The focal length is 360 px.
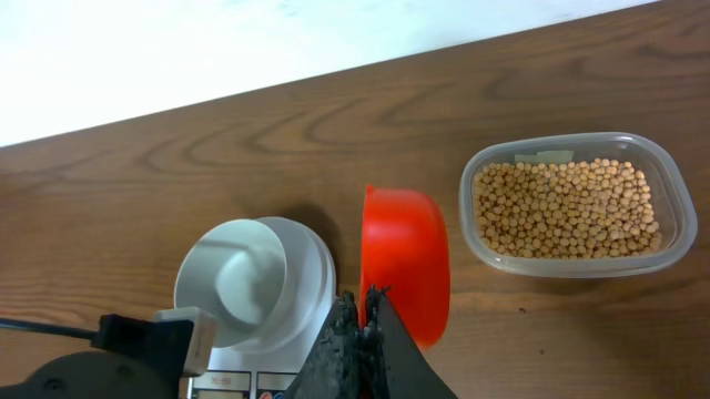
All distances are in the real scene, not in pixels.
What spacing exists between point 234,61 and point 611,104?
0.475 m

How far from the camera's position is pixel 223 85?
555 mm

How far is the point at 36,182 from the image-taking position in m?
0.642

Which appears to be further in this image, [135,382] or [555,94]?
[555,94]

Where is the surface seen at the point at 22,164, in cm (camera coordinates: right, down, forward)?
(-62.6, -6.3, 67.9)

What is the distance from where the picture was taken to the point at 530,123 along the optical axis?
15.86 inches

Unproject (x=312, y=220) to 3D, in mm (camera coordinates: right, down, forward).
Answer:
(-47, 27, 432)

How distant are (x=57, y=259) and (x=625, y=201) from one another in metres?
0.716

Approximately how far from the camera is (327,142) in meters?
0.478

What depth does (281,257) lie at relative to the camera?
1.229 feet

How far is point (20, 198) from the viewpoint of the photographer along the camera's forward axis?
2.079 feet

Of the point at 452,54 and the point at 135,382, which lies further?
the point at 452,54

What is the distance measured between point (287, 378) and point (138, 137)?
487 millimetres

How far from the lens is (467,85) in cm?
45.2

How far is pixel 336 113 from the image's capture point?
1.629ft

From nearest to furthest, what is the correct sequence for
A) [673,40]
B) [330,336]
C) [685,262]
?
[330,336]
[685,262]
[673,40]

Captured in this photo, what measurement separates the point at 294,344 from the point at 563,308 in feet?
0.816

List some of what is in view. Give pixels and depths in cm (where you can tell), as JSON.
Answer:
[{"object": "red scoop", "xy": [405, 261], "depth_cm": 10.9}, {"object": "clear plastic tub", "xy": [675, 238]}, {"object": "pale bowl", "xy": [237, 277], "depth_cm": 38.1}, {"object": "tan beans", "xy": [565, 205], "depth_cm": 30.2}]
